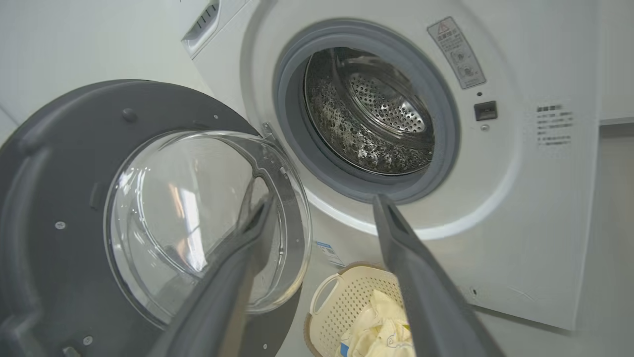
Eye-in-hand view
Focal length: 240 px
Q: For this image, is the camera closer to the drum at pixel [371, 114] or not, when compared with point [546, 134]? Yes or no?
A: No.
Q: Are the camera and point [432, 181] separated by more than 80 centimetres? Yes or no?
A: No.
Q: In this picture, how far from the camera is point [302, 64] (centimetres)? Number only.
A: 36.2
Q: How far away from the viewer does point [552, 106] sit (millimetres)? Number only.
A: 212
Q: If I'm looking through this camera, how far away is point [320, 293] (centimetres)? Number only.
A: 53.1
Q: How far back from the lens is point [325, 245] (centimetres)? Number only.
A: 67.5
